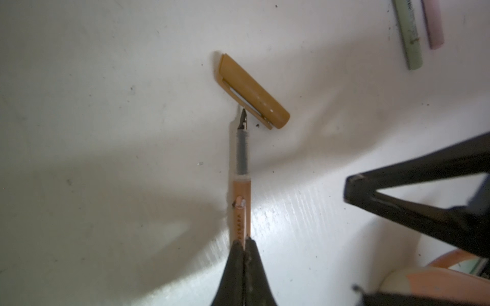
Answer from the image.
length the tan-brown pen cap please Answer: 2 in
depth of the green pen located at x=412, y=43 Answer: 7 in
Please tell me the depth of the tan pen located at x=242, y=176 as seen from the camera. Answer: 5 in
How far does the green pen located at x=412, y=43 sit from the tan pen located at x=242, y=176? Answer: 9 in
